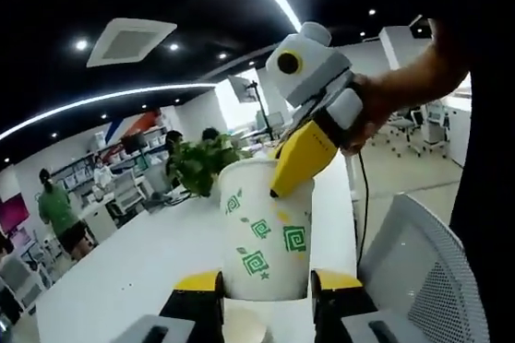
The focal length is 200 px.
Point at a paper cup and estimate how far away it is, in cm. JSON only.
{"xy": [267, 231], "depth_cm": 9.5}
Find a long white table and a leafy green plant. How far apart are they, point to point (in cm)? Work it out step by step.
Long white table: at (131, 273), depth ≈ 48.6 cm
Leafy green plant: at (200, 160), depth ≈ 77.7 cm
Difference in the image plane ≈ 43.1 cm
Depth difference = 77.7 − 48.6 = 29.1 cm
Total distance = √(difference in the image plane² + depth difference²) = √(43.1² + 29.1²) = 52.0 cm
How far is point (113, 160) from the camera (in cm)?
410.0
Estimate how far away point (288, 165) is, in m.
0.109
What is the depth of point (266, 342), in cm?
16.7
